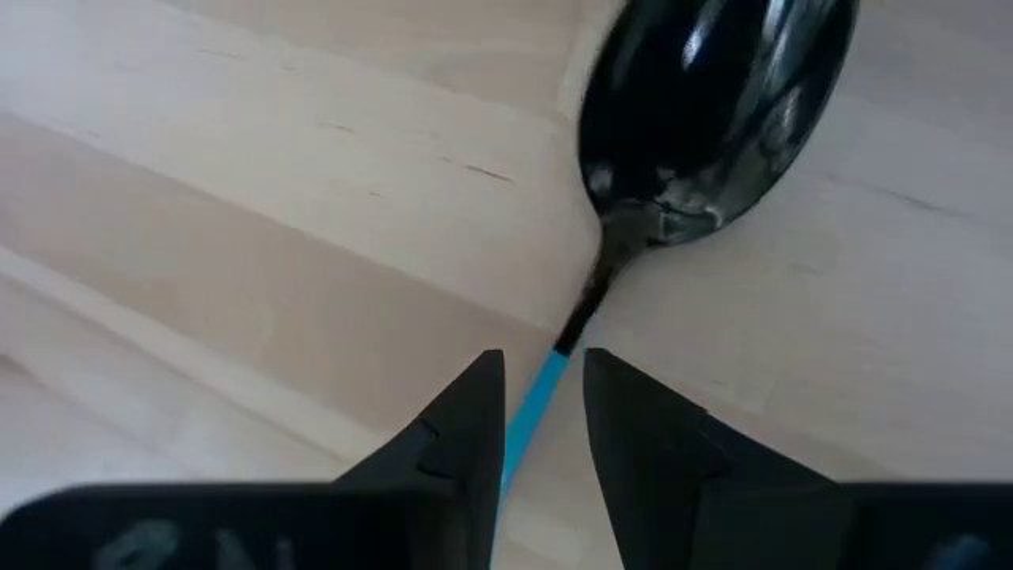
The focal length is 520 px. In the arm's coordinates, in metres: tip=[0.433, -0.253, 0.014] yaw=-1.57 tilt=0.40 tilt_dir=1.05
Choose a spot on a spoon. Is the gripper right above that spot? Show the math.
Spoon: pixel (716, 72)
Going straight down, the gripper lands at: (572, 352)
Offset right in the image ≈ 0.028 m
Offset up in the image ≈ 0.059 m
Image right, in the arm's axes = (cos(yaw), sin(yaw)) = (cos(-1.57), sin(-1.57)) = (0.001, -1.000)
Image up, in the arm's axes = (-sin(yaw), cos(yaw)) = (1.000, 0.001)
Move = offset right * image right + offset up * image up = 0.028 * (0.001, -1.000) + 0.059 * (1.000, 0.001) = (0.059, -0.028) m
Target = tip + move = (0.433, -0.253) + (0.059, -0.028) = (0.492, -0.281) m
Distance to move = sqrt(0.059^2 + (-0.028)^2) = 0.065 m
Lined up (within 0.02 m)? 0.065 >= 0.02, so no
